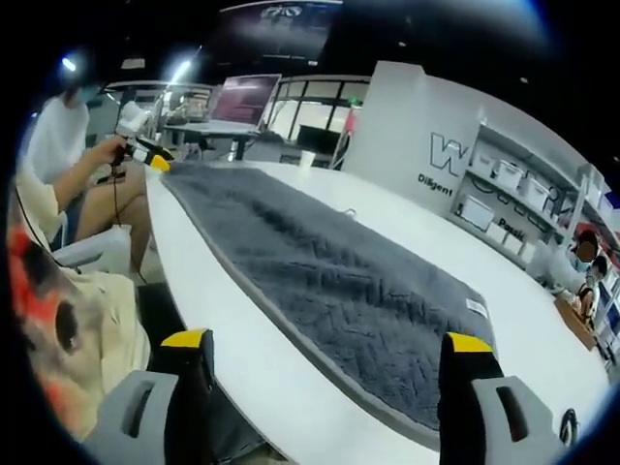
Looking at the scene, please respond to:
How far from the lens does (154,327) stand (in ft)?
0.77

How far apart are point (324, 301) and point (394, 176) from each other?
279.8 cm

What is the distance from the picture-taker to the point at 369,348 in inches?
6.04

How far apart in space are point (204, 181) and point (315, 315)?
393 mm

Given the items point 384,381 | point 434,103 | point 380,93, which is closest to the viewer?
point 384,381

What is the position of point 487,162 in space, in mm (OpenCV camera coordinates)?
(1775, -828, 1507)

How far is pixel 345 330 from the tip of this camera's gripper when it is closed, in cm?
4.6

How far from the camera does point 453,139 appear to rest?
78.87 inches

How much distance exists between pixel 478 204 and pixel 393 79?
2085 millimetres

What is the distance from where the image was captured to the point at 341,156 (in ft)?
9.13

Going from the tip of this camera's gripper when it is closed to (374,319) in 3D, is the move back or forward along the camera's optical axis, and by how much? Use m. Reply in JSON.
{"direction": "forward", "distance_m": 0.058}

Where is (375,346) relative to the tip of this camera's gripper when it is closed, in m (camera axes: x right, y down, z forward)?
(0.037, 0.036, 0.028)

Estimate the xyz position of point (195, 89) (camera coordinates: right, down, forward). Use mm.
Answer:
(-3306, -4009, 3562)

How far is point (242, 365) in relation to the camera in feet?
0.38

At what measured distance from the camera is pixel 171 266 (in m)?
0.17

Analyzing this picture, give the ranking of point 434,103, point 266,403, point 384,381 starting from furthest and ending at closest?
point 434,103, point 384,381, point 266,403

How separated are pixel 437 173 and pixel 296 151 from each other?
6.037 feet

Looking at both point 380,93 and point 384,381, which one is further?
point 380,93

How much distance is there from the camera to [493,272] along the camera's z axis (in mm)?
464

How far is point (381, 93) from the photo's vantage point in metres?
2.31

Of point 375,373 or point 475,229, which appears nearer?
point 375,373

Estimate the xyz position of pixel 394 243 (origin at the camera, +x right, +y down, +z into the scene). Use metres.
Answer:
(0.147, 0.006, 0.385)

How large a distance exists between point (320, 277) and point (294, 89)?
17.317ft

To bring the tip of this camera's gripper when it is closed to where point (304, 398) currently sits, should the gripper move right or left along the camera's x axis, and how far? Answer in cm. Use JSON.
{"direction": "left", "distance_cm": 2.1}

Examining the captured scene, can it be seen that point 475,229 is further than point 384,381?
Yes

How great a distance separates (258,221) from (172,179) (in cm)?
27.4

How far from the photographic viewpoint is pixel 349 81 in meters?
3.08
